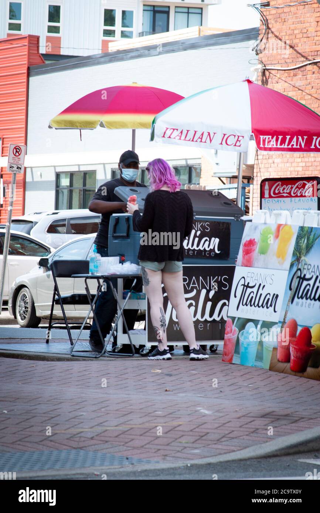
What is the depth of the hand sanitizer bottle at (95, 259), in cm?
1470.8
